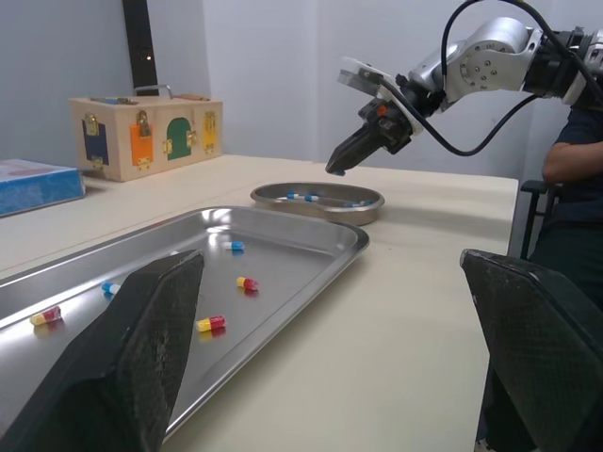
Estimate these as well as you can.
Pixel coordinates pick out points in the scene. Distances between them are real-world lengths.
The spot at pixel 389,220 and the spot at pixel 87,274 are 31.4cm apart.
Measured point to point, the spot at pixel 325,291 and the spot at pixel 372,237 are 12.4cm apart.
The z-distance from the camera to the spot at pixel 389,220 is 43.7cm.
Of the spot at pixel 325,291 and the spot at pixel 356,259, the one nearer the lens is the spot at pixel 325,291.
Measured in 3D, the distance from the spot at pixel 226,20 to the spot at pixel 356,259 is 79.1cm.
